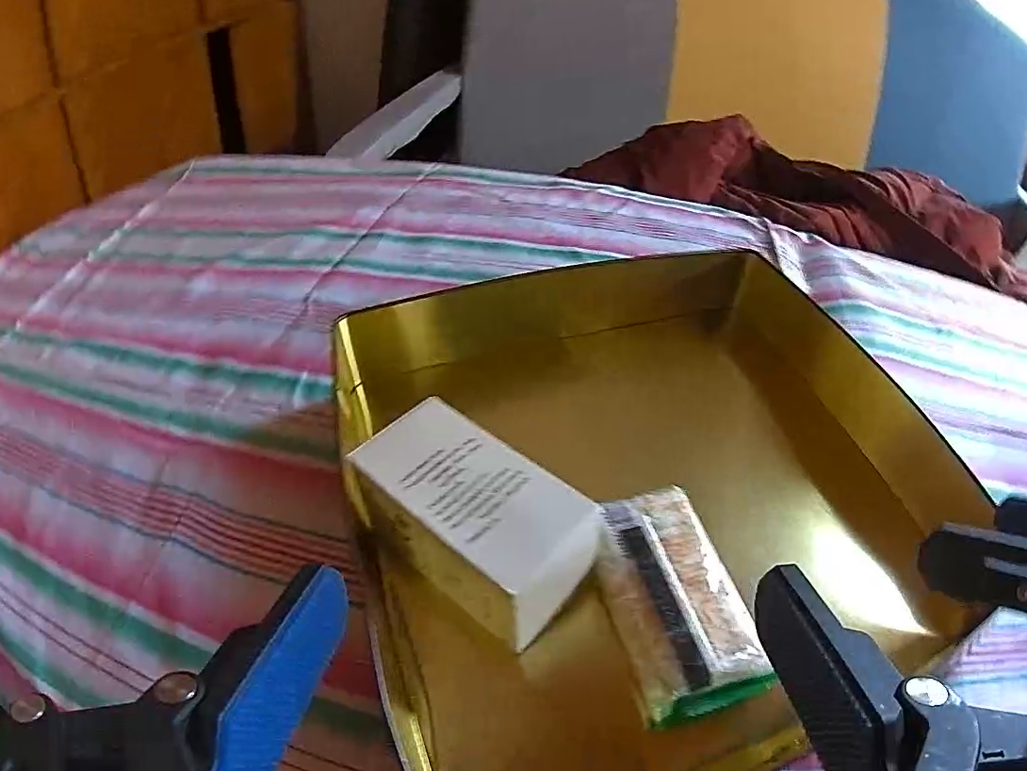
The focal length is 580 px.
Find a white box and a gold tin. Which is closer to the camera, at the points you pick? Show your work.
White box: at (478, 511), depth ≈ 21.0 cm
Gold tin: at (855, 351), depth ≈ 29.4 cm
Depths: 21.0 < 29.4
Answer: white box
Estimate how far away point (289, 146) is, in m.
1.19
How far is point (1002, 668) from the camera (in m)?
0.20
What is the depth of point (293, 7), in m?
1.03
